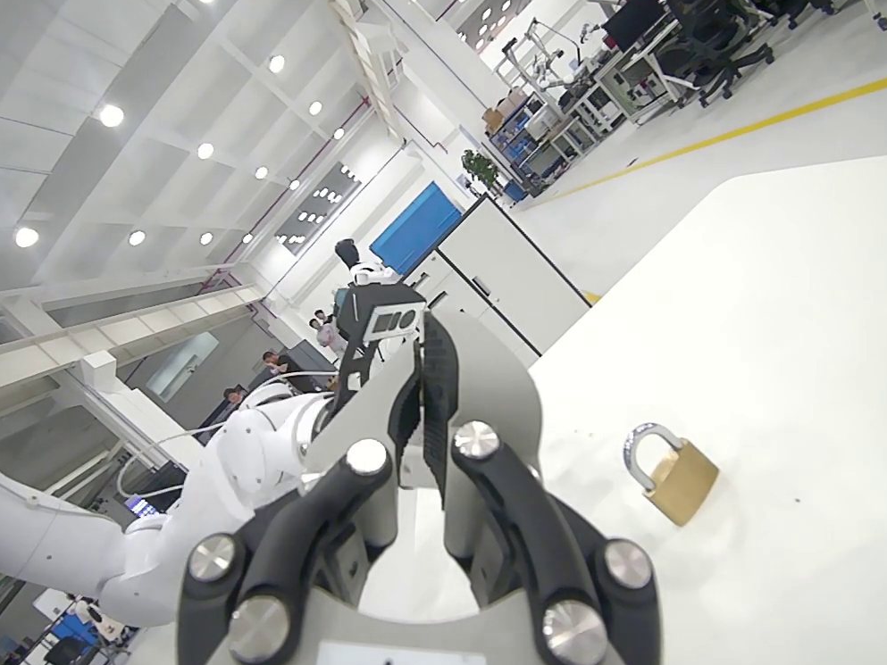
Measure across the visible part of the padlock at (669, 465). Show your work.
Physical span ≈ 4.3 cm
Endpoints: (644, 493), (691, 443)
Span in pixels = √((691 - 644)² + (493 - 443)²) = 69 px
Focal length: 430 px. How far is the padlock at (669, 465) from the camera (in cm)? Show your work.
Depth = focal length · physical span / span in pixels = 430 · 4.3 / 69 = 26.8 cm
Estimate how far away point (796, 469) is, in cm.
22.6
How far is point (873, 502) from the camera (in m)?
0.183
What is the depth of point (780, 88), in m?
2.474
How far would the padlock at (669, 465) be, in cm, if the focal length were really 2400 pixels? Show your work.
Depth = focal length · physical span / span in pixels = 2400 · 4.3 / 69 = 149.6 cm
